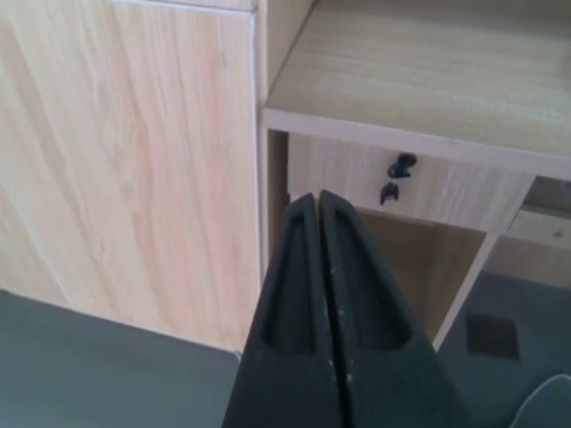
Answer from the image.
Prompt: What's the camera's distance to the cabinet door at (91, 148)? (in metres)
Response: 0.651 m

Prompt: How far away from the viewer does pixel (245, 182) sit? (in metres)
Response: 0.630 m

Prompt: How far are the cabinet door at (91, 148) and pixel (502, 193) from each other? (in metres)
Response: 0.506 m

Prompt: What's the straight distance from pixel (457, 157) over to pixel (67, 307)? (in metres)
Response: 0.810 m

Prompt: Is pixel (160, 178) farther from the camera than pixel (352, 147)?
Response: yep

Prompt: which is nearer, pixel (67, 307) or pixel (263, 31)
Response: pixel (263, 31)

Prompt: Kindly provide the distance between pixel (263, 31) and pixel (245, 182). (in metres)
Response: 0.193 m

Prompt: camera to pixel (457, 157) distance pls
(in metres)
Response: 0.530 m

